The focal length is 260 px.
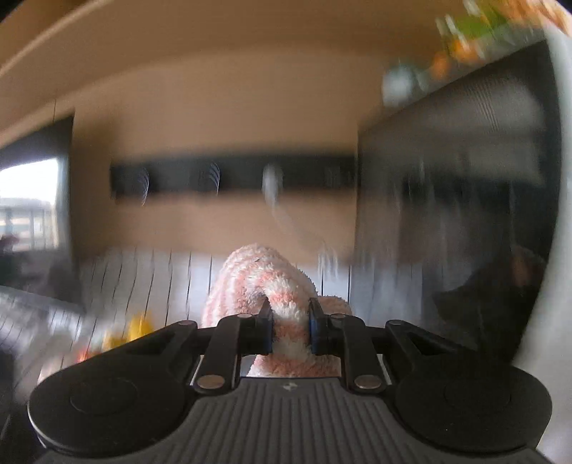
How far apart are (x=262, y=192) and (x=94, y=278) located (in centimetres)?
45.2

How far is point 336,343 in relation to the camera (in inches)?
3.28

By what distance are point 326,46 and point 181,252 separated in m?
0.490

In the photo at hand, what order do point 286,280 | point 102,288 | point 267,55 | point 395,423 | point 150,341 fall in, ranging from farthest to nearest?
point 102,288 → point 267,55 → point 286,280 → point 150,341 → point 395,423

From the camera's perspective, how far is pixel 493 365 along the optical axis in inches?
1.99

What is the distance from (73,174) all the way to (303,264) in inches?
23.00

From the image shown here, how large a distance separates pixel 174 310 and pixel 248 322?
477 millimetres

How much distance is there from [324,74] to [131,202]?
1.515 feet

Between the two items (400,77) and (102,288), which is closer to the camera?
(400,77)

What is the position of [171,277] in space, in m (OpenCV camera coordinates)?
(-0.243, 0.078, 0.508)

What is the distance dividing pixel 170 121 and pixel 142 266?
30.8cm

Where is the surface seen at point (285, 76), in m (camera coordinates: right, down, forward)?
(-0.005, -0.296, 0.413)

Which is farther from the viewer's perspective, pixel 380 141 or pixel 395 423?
pixel 380 141

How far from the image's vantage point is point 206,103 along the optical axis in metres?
0.428

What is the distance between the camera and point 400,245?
29.0cm

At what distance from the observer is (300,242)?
19.30 inches

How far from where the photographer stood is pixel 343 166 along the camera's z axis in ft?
1.467

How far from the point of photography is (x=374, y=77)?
0.403 m

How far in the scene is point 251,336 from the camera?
0.086 metres

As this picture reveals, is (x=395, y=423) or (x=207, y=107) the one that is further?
(x=207, y=107)

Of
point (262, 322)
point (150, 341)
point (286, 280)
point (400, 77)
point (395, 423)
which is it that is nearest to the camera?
point (395, 423)

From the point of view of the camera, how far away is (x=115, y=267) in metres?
0.510

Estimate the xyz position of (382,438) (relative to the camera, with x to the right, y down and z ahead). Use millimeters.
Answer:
(18, 39, 39)
